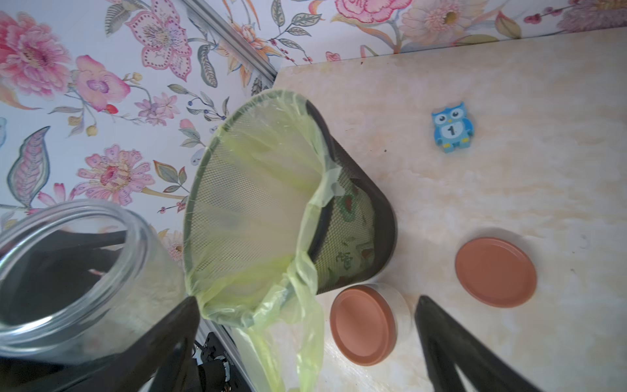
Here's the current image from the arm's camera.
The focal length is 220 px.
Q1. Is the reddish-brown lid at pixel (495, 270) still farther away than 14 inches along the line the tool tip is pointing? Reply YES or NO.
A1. NO

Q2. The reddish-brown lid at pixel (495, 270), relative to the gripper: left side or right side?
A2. right

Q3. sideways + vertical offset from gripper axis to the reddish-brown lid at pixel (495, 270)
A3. right by 9.6 inches / down by 5.0 inches

